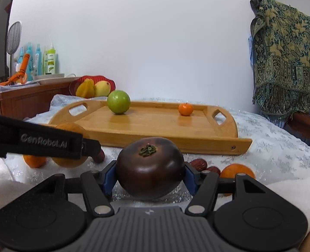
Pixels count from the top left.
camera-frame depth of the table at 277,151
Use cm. 23.8 centimeters
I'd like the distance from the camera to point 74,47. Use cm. 78.5 centimeters
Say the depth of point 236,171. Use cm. 15.0 centimeters
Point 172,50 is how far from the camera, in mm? 736 millimeters
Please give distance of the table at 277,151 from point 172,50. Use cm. 67.1 centimeters
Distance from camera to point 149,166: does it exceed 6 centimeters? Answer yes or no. yes
